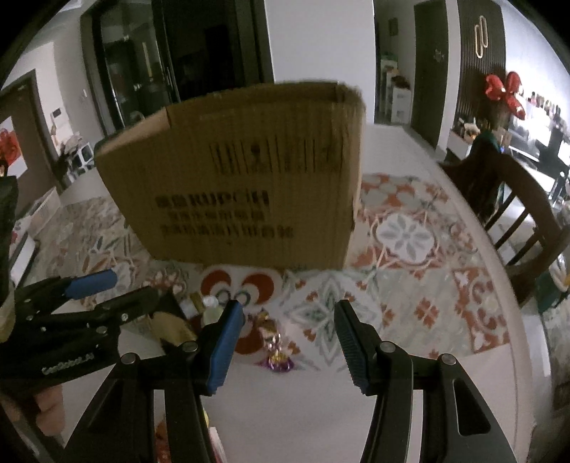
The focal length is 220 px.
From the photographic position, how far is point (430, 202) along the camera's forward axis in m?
0.266

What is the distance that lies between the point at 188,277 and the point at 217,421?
149 millimetres

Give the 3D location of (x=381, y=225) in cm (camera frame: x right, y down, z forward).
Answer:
(10.9, -2.3, 24.3)

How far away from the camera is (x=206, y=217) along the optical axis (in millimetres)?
170

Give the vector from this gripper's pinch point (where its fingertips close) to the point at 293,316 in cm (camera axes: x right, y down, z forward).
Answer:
(0.3, 2.4, 5.1)

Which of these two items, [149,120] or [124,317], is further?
[149,120]

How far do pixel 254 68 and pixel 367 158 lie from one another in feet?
4.053

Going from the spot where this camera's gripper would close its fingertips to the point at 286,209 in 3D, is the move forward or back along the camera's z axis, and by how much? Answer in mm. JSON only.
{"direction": "forward", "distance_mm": 25}

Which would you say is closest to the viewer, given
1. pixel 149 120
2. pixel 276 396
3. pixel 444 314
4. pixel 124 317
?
pixel 124 317

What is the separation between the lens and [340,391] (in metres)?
0.133

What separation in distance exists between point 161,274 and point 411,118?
3.649m

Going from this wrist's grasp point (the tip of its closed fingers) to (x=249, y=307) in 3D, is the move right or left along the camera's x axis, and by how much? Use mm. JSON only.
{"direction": "left", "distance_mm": 36}

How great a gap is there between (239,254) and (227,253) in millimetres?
13

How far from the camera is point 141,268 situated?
0.233 meters

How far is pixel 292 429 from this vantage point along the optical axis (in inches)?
4.57

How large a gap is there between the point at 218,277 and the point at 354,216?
144 millimetres

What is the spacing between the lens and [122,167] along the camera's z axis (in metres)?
0.135

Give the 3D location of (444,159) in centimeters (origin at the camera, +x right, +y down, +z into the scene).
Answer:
(172.2, -94.4, 183.7)

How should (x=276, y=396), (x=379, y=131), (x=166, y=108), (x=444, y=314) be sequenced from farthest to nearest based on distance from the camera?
(x=379, y=131) → (x=166, y=108) → (x=444, y=314) → (x=276, y=396)

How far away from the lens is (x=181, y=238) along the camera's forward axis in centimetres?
19.8

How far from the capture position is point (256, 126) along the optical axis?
0.359 ft

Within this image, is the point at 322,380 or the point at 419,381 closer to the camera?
the point at 419,381

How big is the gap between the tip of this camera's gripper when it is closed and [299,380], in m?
0.067

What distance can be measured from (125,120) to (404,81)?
361.7 cm

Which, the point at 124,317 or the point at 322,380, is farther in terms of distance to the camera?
the point at 322,380

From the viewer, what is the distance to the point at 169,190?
0.496 ft

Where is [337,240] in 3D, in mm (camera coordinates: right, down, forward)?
(39, -3, 172)
